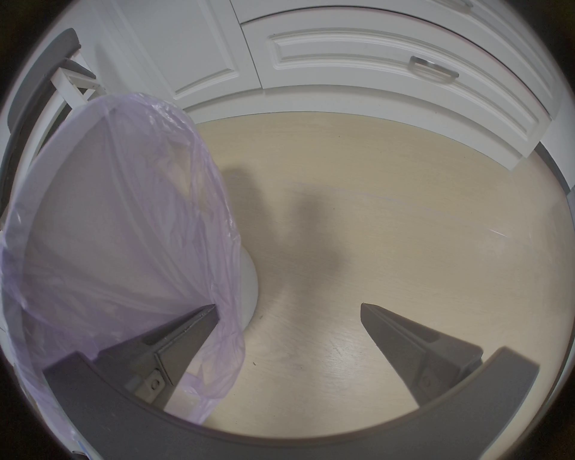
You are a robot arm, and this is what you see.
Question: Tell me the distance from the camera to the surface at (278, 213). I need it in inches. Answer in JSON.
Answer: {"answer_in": 10.4}

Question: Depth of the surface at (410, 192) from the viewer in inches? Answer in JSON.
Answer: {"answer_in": 8.9}

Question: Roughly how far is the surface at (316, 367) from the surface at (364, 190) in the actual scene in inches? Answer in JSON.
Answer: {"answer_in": 11.1}

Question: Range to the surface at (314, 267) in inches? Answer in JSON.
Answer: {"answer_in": 8.6}

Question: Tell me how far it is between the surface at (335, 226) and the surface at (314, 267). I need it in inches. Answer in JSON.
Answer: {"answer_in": 2.8}

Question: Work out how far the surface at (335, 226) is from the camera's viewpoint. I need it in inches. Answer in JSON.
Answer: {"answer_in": 9.3}

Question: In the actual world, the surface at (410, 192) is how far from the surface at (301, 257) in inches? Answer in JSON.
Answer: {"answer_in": 8.8}

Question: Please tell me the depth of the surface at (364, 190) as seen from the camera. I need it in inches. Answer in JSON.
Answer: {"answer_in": 9.7}

